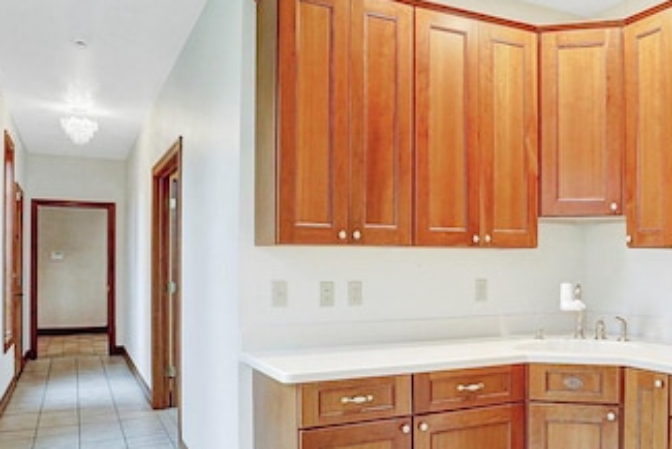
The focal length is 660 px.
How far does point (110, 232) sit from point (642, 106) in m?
7.59

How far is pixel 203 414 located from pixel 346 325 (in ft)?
3.66

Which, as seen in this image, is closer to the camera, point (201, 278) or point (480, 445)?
point (480, 445)

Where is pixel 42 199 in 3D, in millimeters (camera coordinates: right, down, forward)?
(-3663, -289, 8964)

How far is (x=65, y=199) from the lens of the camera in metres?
9.06

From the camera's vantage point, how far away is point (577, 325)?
3.53 m

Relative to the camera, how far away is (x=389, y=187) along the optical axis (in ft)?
9.67

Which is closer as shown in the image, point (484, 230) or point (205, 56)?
point (484, 230)

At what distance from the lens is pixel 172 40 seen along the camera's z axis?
178 inches

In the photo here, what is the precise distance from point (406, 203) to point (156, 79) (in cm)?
317

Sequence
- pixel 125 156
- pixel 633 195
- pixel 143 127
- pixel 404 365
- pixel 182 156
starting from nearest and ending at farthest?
1. pixel 404 365
2. pixel 633 195
3. pixel 182 156
4. pixel 143 127
5. pixel 125 156

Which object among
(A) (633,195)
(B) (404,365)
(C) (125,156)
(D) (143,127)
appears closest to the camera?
(B) (404,365)

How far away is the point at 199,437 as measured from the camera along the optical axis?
3.79 metres

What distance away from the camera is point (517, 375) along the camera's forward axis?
2.74 m

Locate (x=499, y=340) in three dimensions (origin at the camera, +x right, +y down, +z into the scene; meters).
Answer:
(0.85, 0.60, 3.33)

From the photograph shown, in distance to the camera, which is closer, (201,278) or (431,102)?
(431,102)

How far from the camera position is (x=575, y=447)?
105 inches

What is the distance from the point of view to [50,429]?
5.32 metres

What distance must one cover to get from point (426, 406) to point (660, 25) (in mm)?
2025

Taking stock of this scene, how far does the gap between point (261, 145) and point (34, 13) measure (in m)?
2.08

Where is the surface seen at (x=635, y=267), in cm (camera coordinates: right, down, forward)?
(159, 23, 334)

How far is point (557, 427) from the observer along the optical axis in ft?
8.87

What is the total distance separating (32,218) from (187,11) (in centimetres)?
589
